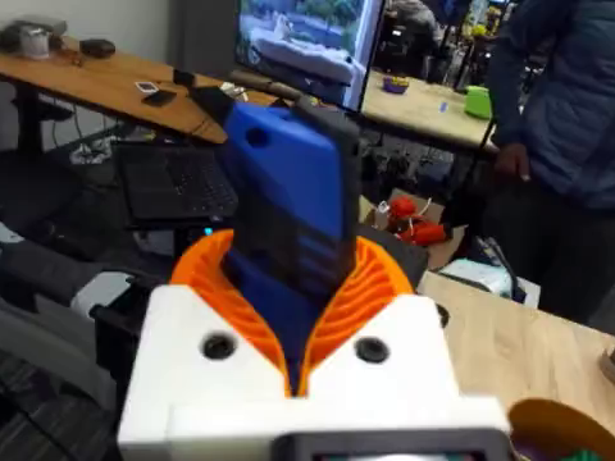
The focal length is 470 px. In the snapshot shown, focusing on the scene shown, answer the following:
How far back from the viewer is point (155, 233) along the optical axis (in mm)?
2173

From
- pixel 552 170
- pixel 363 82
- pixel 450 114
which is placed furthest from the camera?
pixel 450 114

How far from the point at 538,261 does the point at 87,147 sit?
2.874m

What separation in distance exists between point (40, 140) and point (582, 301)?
2180 millimetres

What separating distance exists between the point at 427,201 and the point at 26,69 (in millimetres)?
1646

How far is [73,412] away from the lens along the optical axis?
1.460 m

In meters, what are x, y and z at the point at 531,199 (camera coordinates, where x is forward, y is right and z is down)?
(1.375, 0.635, -0.090)

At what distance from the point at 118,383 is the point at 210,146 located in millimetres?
1241

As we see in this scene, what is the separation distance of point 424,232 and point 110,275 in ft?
3.133

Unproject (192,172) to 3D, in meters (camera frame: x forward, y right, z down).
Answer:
(1.066, -0.265, -0.135)

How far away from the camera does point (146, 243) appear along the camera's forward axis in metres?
2.218

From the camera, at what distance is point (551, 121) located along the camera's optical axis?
1264 mm

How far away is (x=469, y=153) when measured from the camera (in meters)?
2.312

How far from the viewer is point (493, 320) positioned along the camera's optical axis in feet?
2.802

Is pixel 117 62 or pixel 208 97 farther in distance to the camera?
pixel 117 62

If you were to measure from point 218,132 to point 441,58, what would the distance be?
412.5cm

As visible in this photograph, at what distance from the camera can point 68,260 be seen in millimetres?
419

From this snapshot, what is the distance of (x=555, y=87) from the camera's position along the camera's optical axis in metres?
1.248

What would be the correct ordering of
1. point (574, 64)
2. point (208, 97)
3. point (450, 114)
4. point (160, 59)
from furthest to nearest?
point (160, 59), point (450, 114), point (208, 97), point (574, 64)

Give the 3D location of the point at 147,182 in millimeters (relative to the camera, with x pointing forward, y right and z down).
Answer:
(974, -338, -102)

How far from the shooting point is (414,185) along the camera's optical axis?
3.384 meters

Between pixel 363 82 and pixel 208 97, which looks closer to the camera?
pixel 363 82

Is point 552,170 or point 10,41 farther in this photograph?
point 10,41
